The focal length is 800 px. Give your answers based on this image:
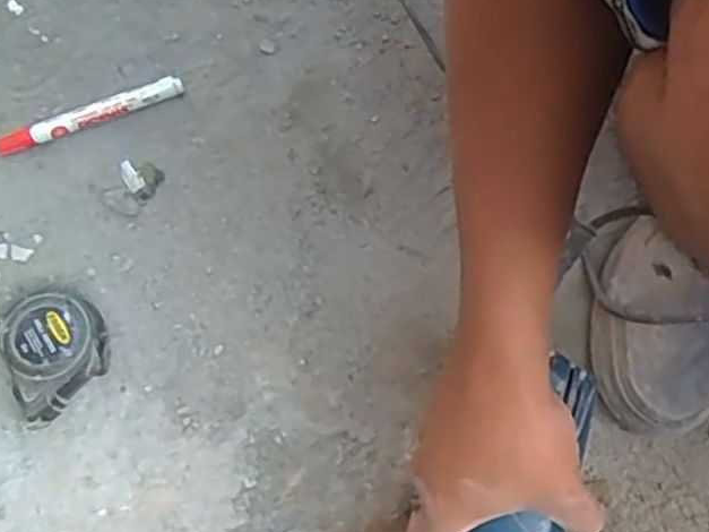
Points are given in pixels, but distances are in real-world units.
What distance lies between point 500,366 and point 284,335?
237 millimetres

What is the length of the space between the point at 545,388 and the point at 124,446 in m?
0.315

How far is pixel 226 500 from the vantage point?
561 millimetres

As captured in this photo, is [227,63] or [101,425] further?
[227,63]

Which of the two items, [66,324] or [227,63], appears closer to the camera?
[66,324]

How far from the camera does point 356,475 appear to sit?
0.571 metres

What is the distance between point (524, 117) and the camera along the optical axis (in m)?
0.348

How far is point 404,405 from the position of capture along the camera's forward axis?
0.579m

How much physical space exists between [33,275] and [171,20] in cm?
23.4

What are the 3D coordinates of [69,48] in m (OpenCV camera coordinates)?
(-0.229, -0.175, 0.639)

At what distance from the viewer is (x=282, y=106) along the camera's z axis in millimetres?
638

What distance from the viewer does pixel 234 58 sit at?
647 mm

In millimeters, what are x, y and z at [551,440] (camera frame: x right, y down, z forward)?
(95, 84, 387)

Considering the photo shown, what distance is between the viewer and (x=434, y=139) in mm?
629

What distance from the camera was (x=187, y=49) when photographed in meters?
0.646

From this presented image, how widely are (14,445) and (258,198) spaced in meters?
0.248

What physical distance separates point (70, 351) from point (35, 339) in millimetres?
26

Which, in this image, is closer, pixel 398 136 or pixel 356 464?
pixel 356 464

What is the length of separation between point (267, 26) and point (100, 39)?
0.135 m

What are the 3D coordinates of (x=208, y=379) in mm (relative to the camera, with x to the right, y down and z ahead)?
(-105, 82, 575)

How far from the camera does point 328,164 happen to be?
62.1 cm
